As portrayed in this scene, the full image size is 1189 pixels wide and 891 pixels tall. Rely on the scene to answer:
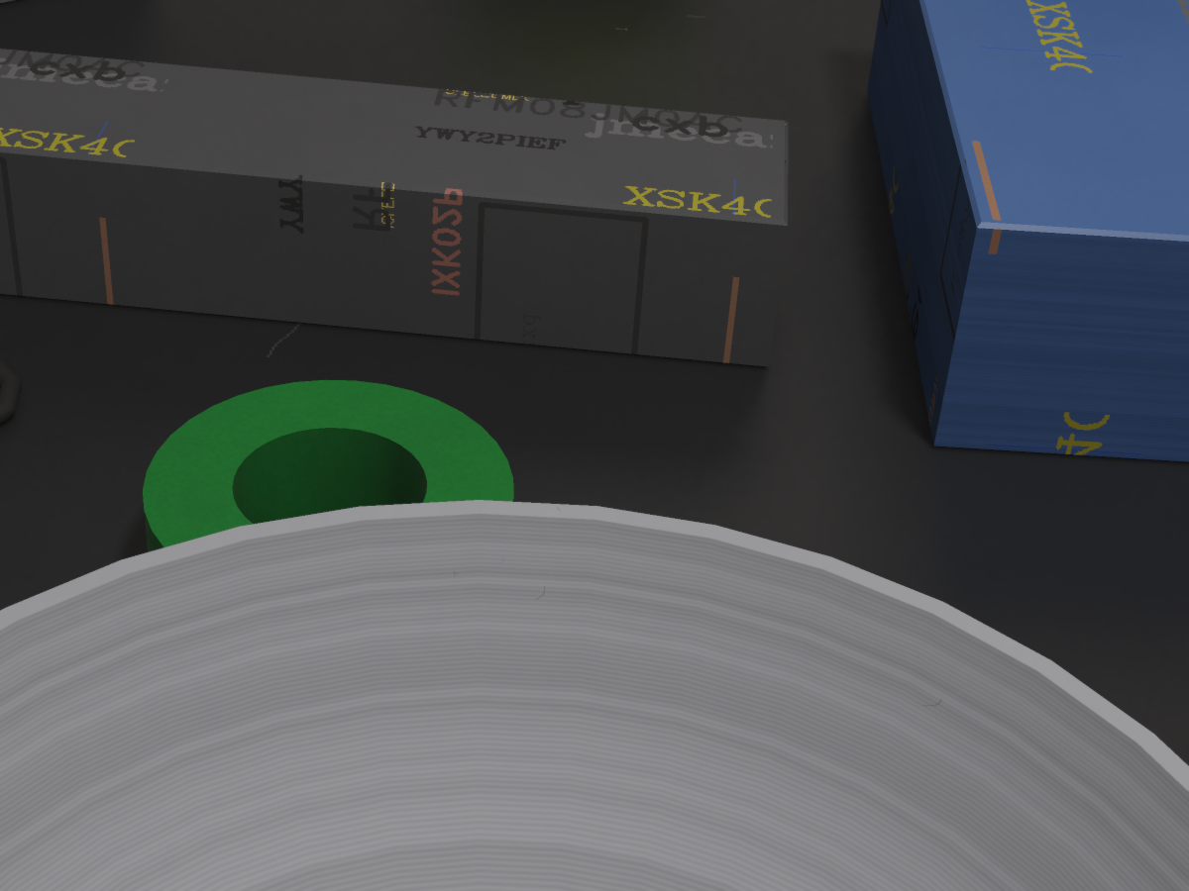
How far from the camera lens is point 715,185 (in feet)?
1.309

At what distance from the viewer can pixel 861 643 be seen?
10.73 inches

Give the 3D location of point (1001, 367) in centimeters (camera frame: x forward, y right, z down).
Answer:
(38.0, 7.5, -1.4)

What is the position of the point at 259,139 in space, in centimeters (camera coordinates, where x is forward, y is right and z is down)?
(40.3, -6.6, -6.0)

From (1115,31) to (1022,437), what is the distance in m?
0.100

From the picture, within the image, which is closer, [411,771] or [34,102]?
[411,771]

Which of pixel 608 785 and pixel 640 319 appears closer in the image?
pixel 608 785

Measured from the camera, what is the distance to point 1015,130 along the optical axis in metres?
0.392

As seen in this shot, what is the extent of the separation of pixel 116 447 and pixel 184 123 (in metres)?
0.071

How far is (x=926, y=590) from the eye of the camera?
35.7cm

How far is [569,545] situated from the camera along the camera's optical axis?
0.919 feet

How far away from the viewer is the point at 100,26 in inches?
20.31

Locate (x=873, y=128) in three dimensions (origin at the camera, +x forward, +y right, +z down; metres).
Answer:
(0.497, 0.067, -0.077)

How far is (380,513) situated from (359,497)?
8.5cm

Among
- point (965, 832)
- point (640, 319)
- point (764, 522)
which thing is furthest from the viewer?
point (640, 319)

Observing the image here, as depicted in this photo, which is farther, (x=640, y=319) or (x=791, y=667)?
(x=640, y=319)

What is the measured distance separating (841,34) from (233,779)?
1.072 ft

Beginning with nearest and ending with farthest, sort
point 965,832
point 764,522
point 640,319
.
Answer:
point 965,832 < point 764,522 < point 640,319

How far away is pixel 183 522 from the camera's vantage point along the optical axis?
330mm

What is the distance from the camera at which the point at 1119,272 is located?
0.367 meters

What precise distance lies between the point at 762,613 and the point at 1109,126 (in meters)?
0.164

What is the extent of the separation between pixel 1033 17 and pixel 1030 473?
108 millimetres

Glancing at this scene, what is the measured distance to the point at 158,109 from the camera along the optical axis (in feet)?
1.346
